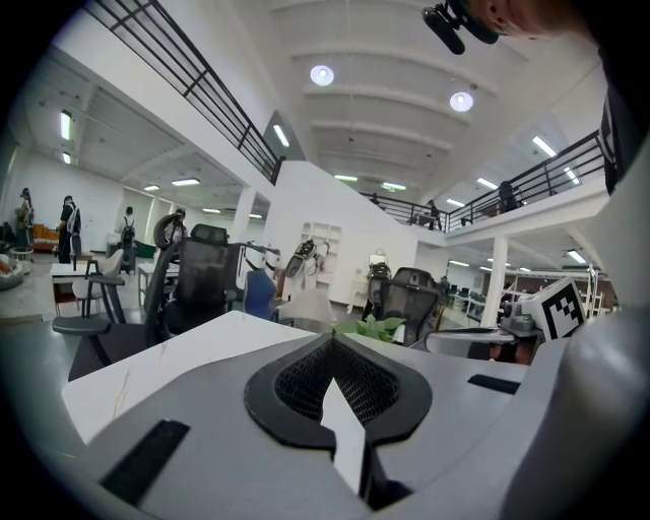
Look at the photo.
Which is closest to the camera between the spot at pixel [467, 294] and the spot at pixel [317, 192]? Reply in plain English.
The spot at pixel [317, 192] is nearer.

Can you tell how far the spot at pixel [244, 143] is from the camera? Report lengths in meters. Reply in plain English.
I'd say 2.58 metres.

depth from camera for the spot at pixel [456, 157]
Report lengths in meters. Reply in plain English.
Estimated at 3.92 metres.

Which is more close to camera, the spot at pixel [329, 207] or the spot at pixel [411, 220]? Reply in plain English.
The spot at pixel [329, 207] is nearer the lens.

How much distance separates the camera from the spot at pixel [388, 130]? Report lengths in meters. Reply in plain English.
I'd estimate 4.19 metres.

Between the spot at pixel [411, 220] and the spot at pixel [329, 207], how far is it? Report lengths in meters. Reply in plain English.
3.29 metres

